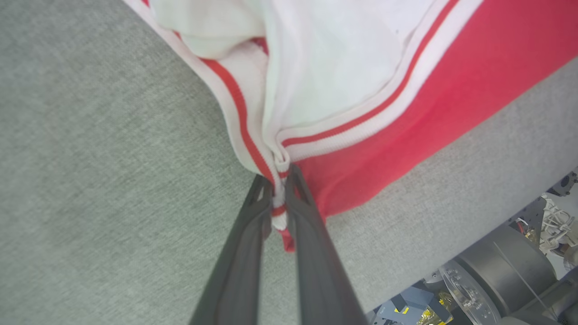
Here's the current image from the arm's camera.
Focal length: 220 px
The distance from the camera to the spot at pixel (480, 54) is 0.10 metres.
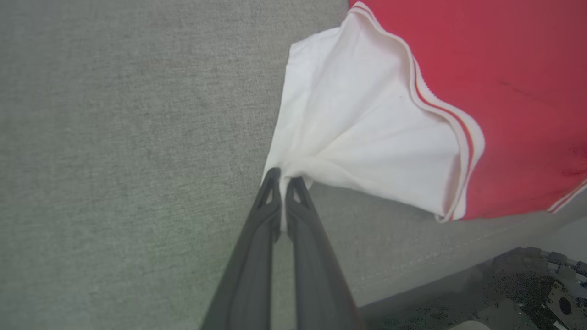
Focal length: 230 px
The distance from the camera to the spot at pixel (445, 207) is 0.14 metres.
